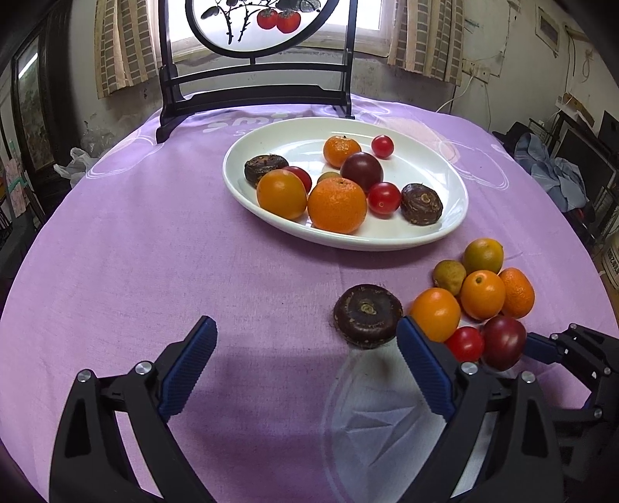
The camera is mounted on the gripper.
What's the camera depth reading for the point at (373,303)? 137 millimeters.
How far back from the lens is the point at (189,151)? 284 millimeters.
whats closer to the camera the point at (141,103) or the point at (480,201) The point at (480,201).
